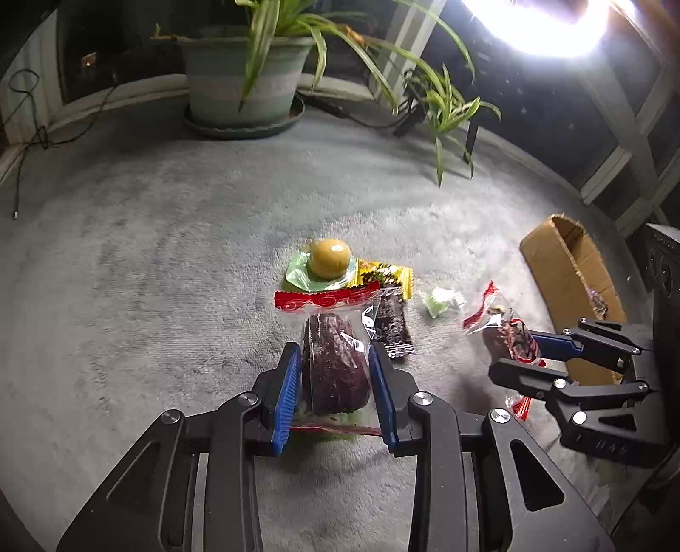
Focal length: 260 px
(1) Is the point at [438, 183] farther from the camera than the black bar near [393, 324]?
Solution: Yep
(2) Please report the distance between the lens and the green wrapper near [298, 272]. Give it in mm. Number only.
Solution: 175
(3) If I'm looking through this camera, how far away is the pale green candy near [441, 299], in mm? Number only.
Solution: 185
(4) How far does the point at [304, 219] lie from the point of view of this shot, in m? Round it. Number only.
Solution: 0.20
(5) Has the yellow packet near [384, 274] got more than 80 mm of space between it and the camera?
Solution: Yep
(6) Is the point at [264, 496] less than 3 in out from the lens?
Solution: Nope
